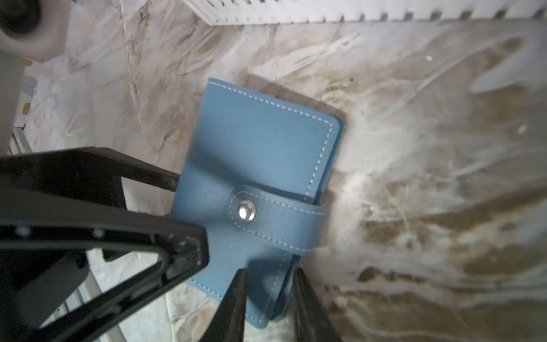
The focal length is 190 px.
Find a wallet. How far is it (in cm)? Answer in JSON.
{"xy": [257, 169], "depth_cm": 9.5}
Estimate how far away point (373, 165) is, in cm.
8.8
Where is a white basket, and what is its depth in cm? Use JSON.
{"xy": [219, 12], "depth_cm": 12.6}
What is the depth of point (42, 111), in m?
0.33
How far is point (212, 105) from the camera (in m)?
0.10
